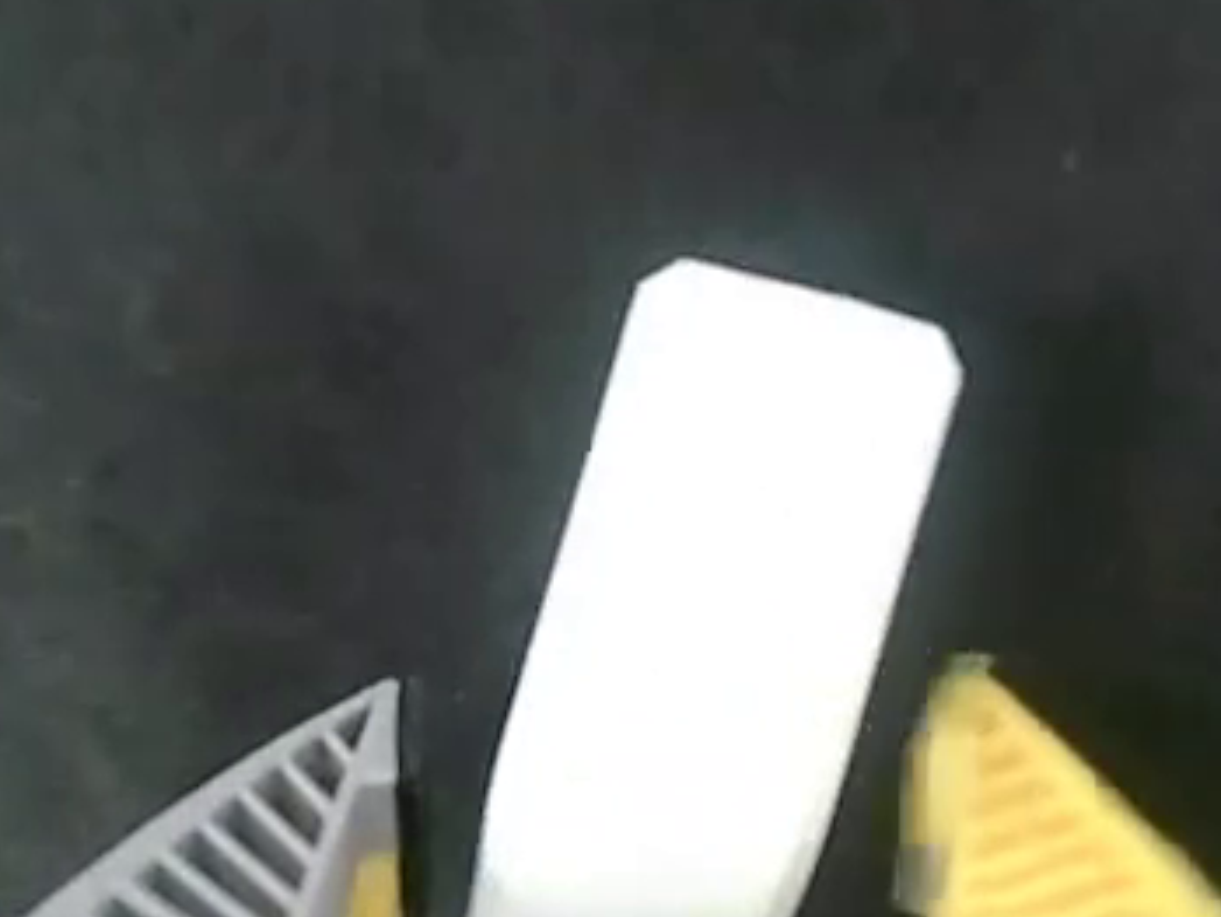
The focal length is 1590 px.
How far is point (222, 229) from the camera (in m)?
0.134
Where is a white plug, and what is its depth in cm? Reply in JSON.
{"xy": [771, 421], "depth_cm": 10.0}
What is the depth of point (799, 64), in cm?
12.7
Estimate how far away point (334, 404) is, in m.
0.132
